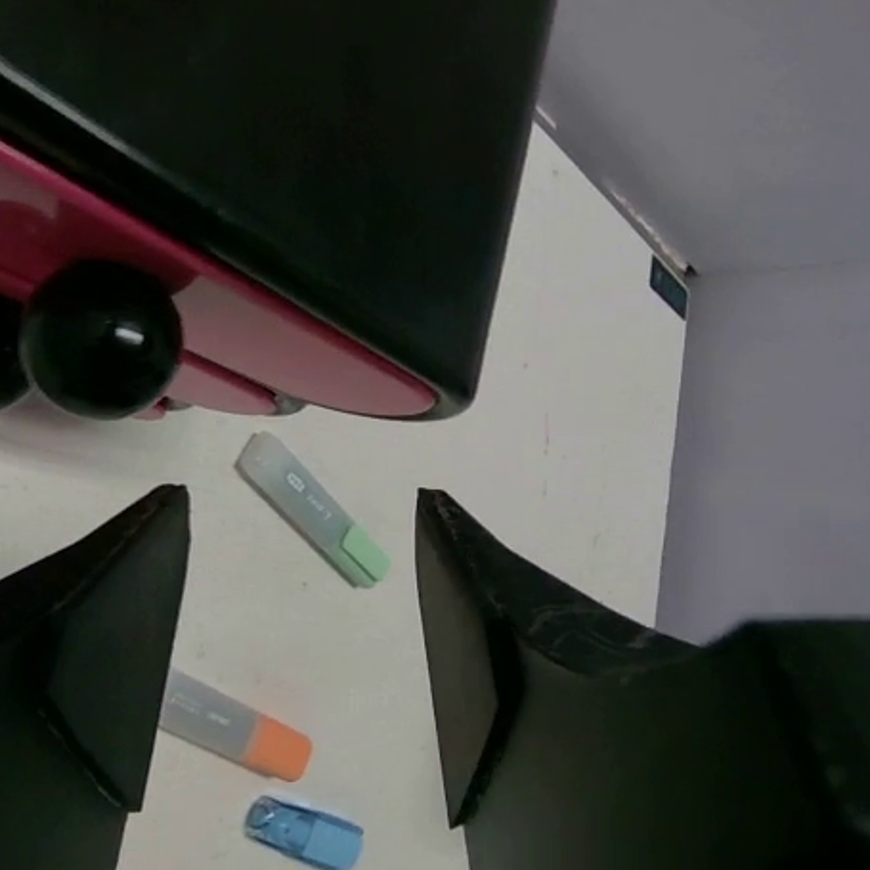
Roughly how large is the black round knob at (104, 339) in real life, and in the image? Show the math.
True size ≈ 2.8 cm
Endpoints: (21, 339), (180, 339)
Size in pixels = 180 − 21 = 159 px
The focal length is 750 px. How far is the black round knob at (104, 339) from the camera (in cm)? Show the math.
Distance = focal length × true size / size in pixels = 750 × 2.8 / 159 = 13.2 cm
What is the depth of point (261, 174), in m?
0.13
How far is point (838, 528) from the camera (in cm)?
71.3
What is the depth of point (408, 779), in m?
0.47
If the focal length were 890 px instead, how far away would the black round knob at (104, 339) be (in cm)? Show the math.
Distance = focal length × true size / size in pixels = 890 × 2.8 / 159 = 15.7 cm
